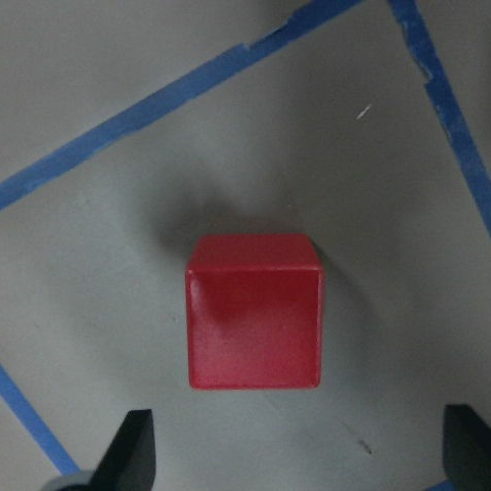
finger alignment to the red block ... Left: 14 mm, then up: 43 mm
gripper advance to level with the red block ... 10 mm
